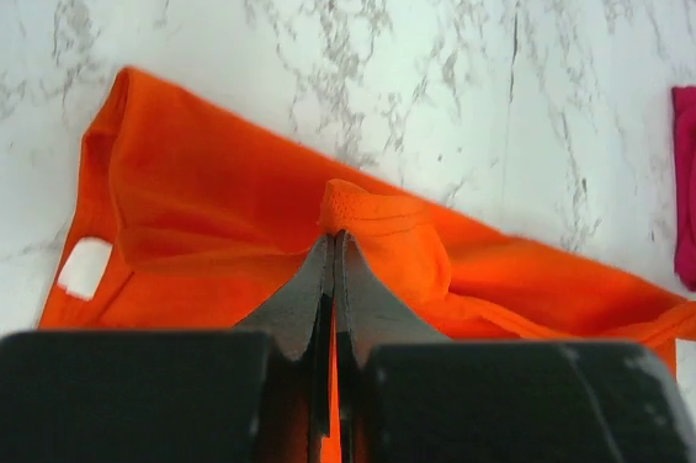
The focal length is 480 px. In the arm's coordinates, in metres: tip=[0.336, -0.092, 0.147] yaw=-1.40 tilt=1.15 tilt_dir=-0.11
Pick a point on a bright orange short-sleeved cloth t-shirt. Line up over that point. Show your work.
Bright orange short-sleeved cloth t-shirt: at (211, 205)
Where the gripper would land: (222, 261)
Gap right in the image ≈ -0.002 m
Gap up in the image ≈ 0.031 m
Image right, in the arm's axes = (cos(yaw), sin(yaw)) = (cos(-1.40), sin(-1.40)) = (0.170, -0.985)
Image up, in the arm's axes = (-sin(yaw), cos(yaw)) = (0.985, 0.170)
Move = gap right × image right + gap up × image up = -0.002 × (0.170, -0.985) + 0.031 × (0.985, 0.170) = (0.030, 0.007) m
Target = tip + move = (0.336, -0.092) + (0.030, 0.007) = (0.366, -0.085) m
Distance to move = √(0.030² + 0.007²) = 0.031 m
Lined up before moving (within 0.02 m)? 0.031 ≥ 0.02, so no
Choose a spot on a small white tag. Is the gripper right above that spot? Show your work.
Small white tag: at (79, 278)
Where the gripper would land: (222, 261)
Gap right in the image ≈ -0.062 m
Gap up in the image ≈ -0.009 m
Image right, in the arm's axes = (cos(yaw), sin(yaw)) = (cos(-1.40), sin(-1.40)) = (0.170, -0.985)
Image up, in the arm's axes = (-sin(yaw), cos(yaw)) = (0.985, 0.170)
Move = gap right × image right + gap up × image up = -0.062 × (0.170, -0.985) + (-0.009) × (0.985, 0.170) = (-0.019, 0.060) m
Target = tip + move = (0.336, -0.092) + (-0.019, 0.060) = (0.317, -0.032) m
Distance to move = √((-0.019)² + 0.060²) = 0.063 m
Lined up (within 0.02 m)? 0.063 ≥ 0.02, so no
